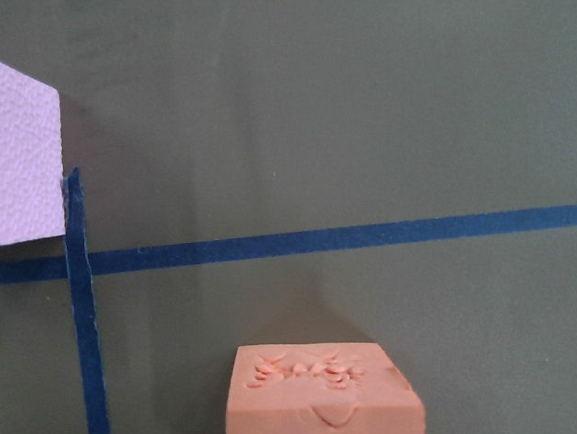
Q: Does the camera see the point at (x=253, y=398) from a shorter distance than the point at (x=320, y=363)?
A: yes
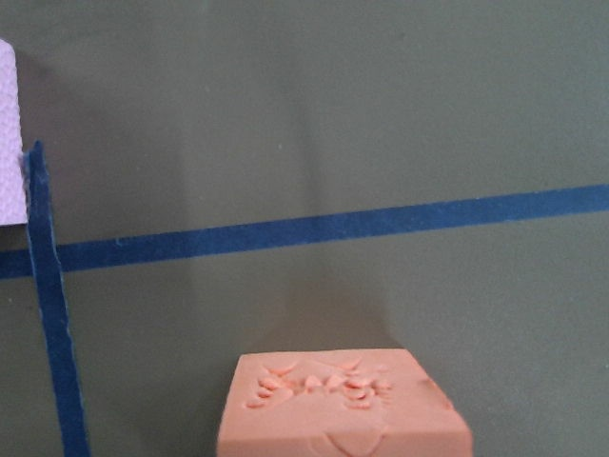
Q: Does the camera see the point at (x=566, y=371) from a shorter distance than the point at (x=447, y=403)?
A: no
